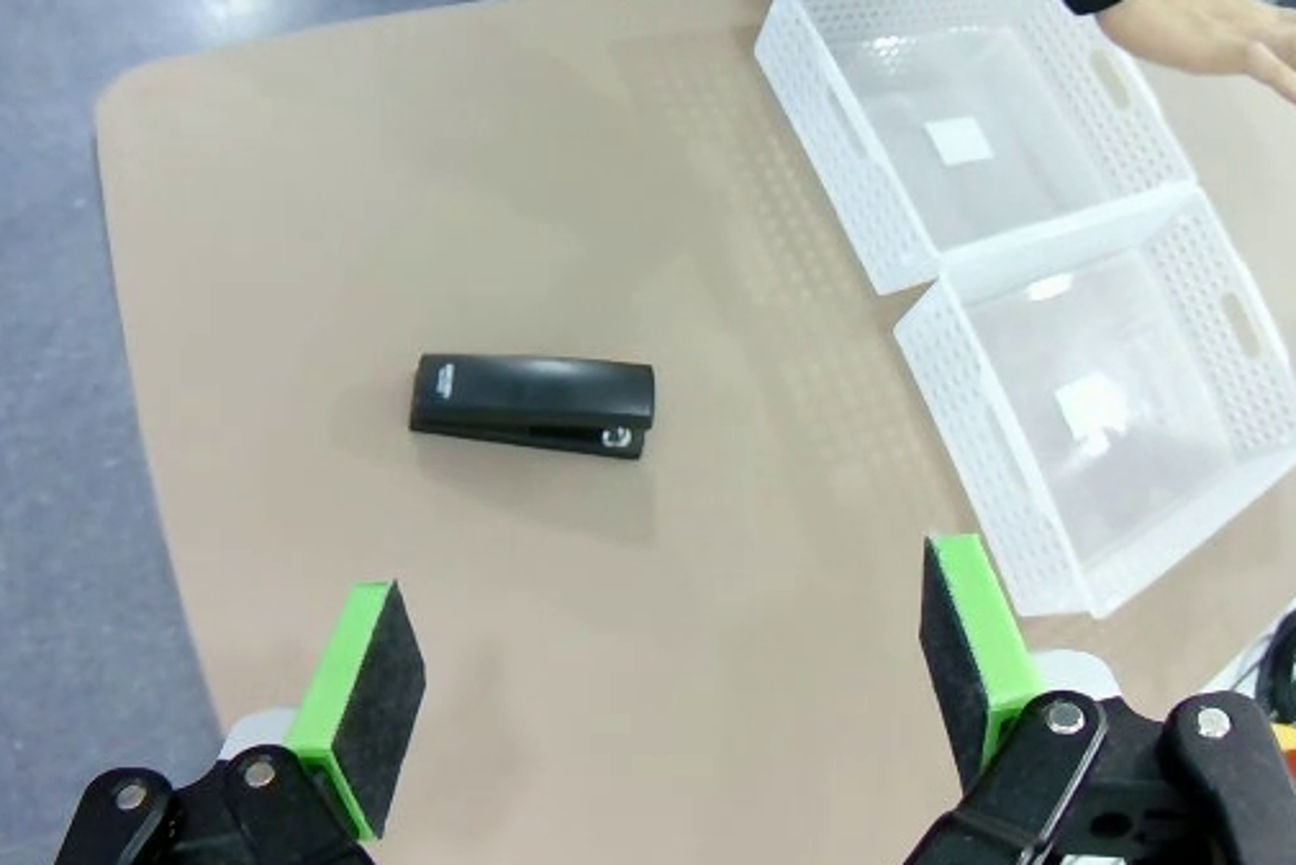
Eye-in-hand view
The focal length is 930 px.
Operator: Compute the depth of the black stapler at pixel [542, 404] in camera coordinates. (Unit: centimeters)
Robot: I'd estimate 42.7 cm.
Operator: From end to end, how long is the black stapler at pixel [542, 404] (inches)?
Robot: 4.4 in or so.
